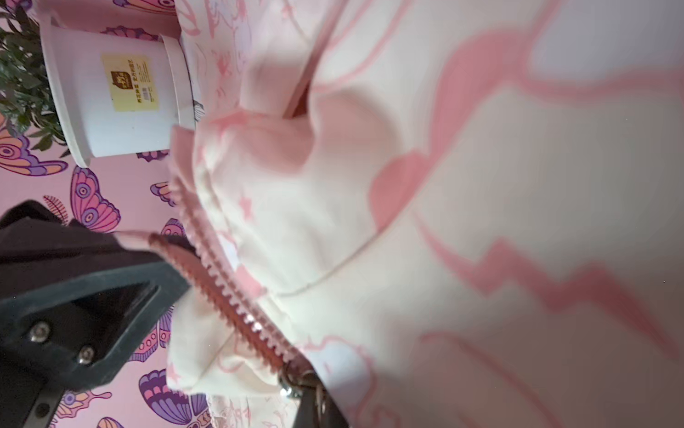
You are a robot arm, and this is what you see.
[request] Say which is nearer to the lens: the spot at pixel (128, 159) or the spot at pixel (11, 10).
A) the spot at pixel (128, 159)
B) the spot at pixel (11, 10)
[reply] B)
[request] Checking: how far is the spot at pixel (606, 23) from my camera right now?
A) 6 mm
B) 12 mm
C) 43 mm
D) 23 mm
[reply] C)
[request] which of the spot at pixel (70, 194) and the spot at pixel (124, 350) does the camera see from farther away
A) the spot at pixel (70, 194)
B) the spot at pixel (124, 350)
[reply] A)
